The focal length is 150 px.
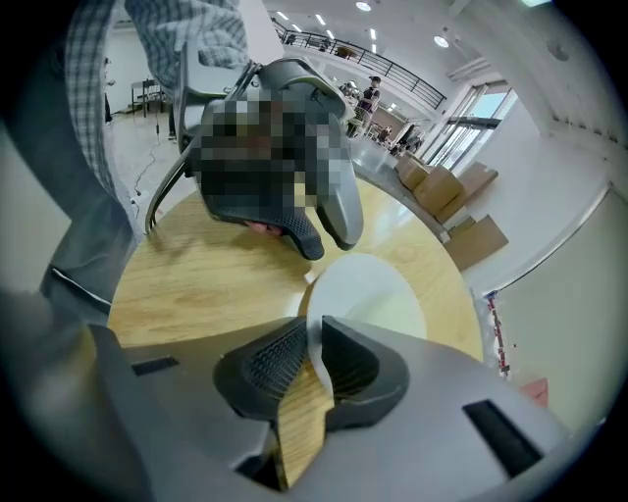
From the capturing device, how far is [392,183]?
2.027 m

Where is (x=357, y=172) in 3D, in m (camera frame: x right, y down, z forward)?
(0.638, -1.094, 2.003)

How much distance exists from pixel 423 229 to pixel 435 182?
2.318 metres

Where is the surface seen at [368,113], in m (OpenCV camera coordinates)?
(0.969, -2.385, 2.032)

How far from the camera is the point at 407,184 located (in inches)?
89.02

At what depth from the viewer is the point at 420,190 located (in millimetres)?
2055

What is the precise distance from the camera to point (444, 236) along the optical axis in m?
1.872

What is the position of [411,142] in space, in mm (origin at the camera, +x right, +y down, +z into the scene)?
(3446, -3676, 4053)

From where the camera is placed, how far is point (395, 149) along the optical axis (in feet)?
14.885

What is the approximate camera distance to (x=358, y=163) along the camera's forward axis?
6.590 feet

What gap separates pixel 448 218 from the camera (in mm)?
1837

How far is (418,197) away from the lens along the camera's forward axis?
2.053 metres

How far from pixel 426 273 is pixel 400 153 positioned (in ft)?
20.619

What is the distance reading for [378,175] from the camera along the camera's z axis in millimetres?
2008
